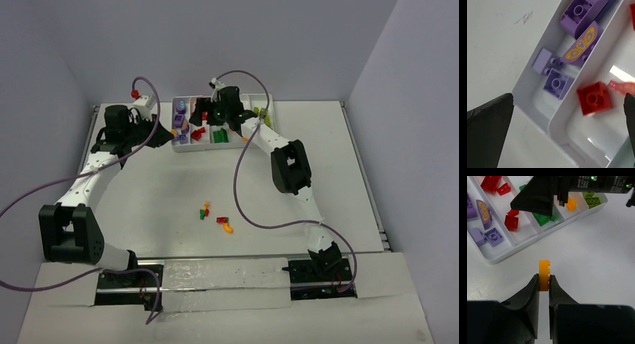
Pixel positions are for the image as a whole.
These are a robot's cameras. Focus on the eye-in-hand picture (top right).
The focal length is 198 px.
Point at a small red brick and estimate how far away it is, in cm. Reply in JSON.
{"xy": [594, 99], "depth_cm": 23.0}
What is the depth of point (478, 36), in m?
0.404
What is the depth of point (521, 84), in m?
0.273
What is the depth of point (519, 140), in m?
0.302
